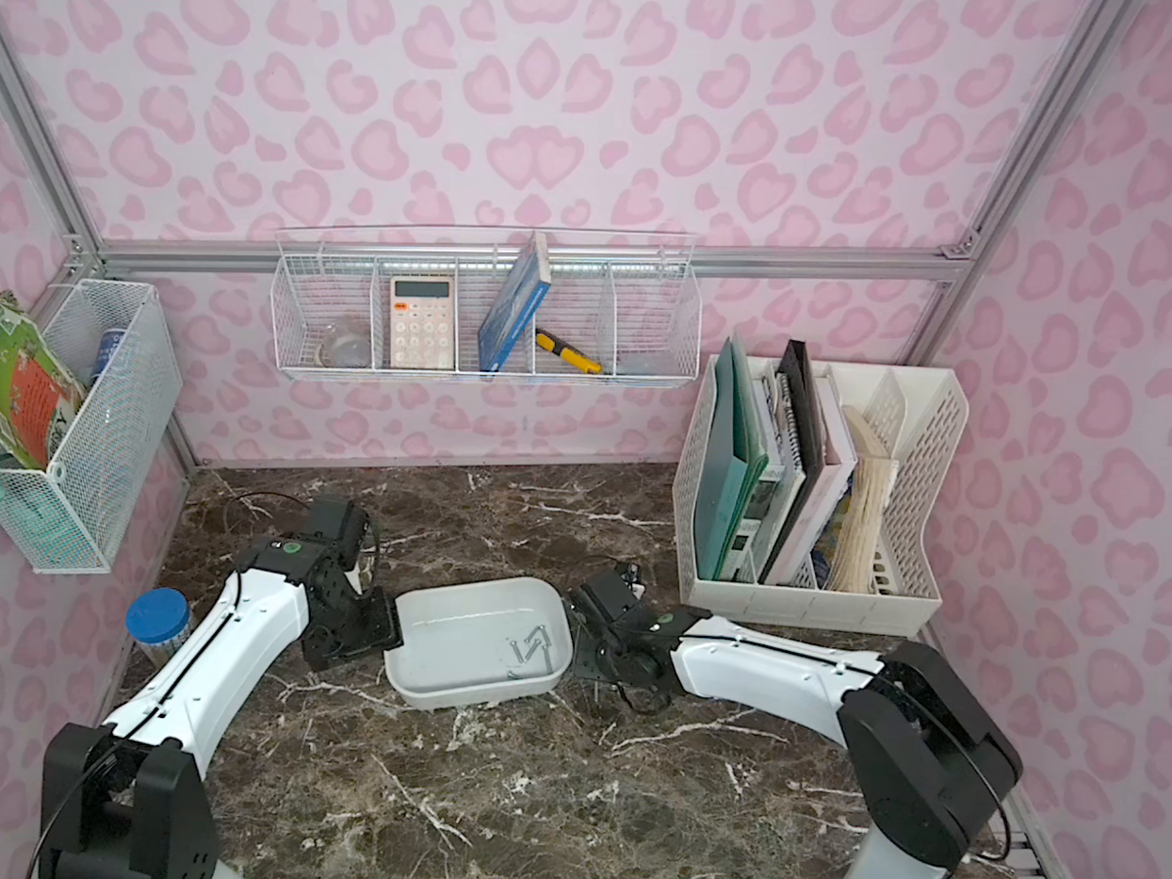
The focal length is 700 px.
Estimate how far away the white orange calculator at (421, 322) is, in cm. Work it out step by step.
Edge pixels: (421, 276), (421, 369)
Real size ≈ 12.7 cm
Size in pixels = 369 - 276 = 93 px
Depth = focal length · real size / size in pixels = 700 · 12.7 / 93 = 95.6 cm
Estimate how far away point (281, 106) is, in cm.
84.5
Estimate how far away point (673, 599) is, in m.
1.051
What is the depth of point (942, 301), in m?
1.011
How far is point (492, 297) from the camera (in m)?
0.990
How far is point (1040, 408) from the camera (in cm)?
88.9
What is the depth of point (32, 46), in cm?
78.8
